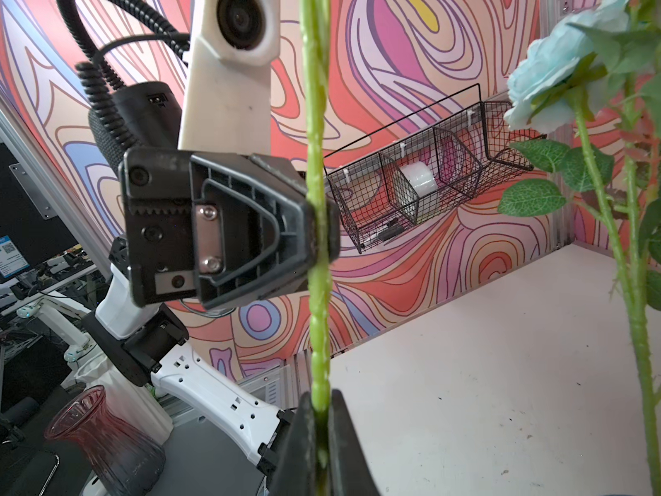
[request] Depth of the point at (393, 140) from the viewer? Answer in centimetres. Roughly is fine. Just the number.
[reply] 61
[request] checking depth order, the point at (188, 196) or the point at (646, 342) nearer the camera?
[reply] point at (188, 196)
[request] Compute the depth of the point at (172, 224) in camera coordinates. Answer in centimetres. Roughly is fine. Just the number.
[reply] 13
